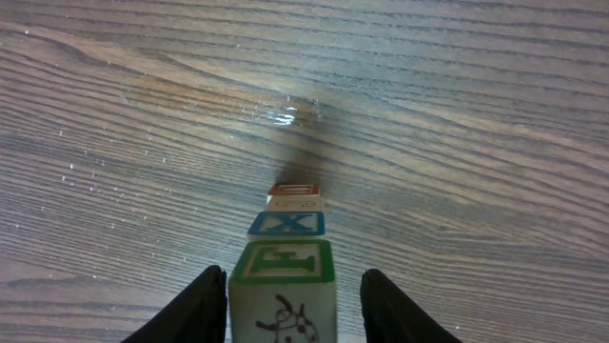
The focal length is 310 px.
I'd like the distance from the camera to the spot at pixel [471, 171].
Roughly 19.6 cm from the viewpoint.
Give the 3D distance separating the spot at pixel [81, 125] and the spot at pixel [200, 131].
roughly 8.1 cm
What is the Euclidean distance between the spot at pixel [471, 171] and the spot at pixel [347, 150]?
Estimated: 8.0 cm.
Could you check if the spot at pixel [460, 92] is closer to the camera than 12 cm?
nope
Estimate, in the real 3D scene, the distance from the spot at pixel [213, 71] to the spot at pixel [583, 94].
They're about 22.7 cm apart.
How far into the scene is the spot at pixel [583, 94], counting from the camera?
Approximately 18.6 cm.
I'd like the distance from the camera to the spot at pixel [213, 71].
Maybe 19.4 cm.
